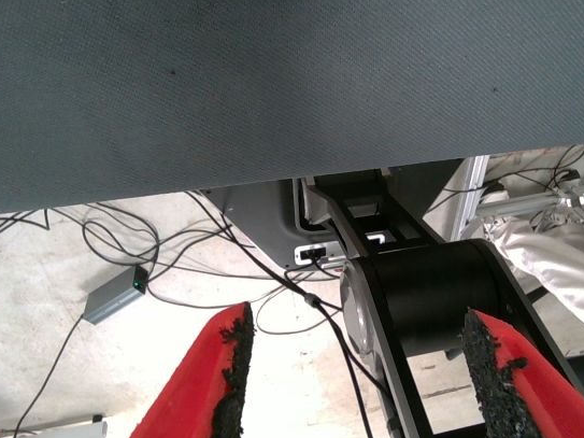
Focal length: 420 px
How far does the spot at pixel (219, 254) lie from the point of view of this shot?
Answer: 1380 mm
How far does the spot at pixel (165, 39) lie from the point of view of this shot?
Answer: 116 mm
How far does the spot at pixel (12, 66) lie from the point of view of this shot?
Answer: 115 mm
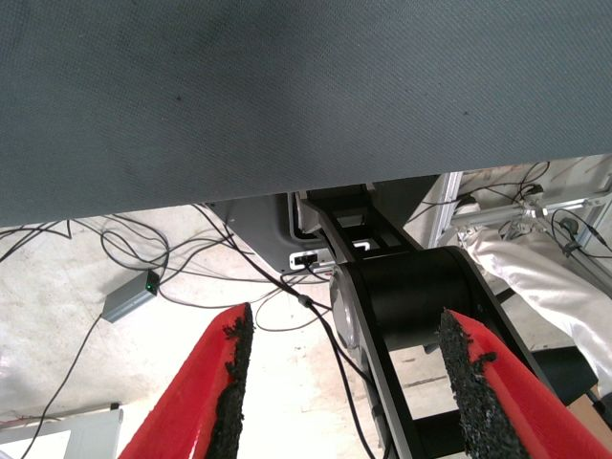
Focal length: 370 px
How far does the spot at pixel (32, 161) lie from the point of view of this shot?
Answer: 121 mm
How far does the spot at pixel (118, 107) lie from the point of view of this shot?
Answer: 116 mm
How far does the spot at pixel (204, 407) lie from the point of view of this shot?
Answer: 61 mm
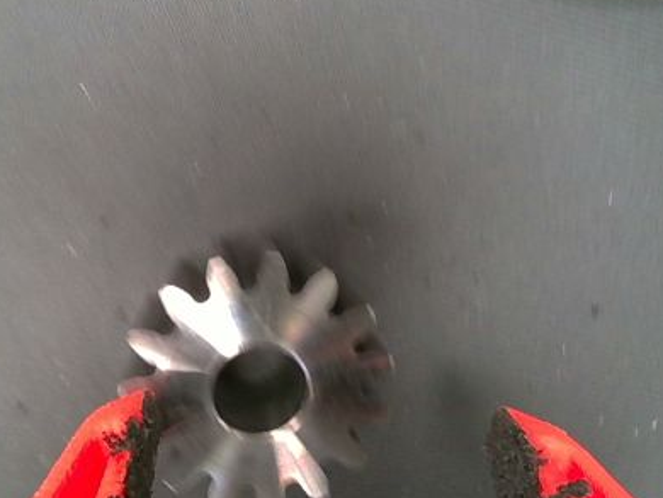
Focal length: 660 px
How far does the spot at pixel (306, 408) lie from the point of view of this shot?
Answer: 101 mm
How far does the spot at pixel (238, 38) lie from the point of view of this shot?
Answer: 114 mm
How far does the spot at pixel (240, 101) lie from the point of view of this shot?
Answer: 115 mm
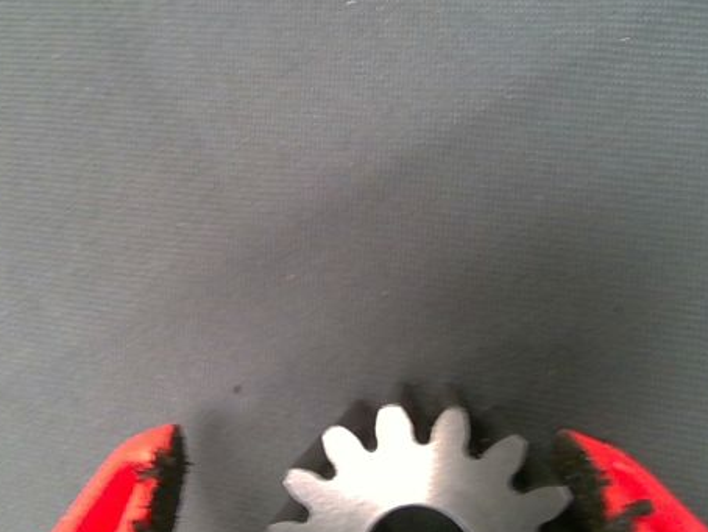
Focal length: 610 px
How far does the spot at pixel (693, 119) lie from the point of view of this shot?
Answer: 99 mm
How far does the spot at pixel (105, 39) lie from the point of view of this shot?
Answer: 113 mm
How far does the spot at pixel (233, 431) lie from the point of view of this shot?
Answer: 105 mm
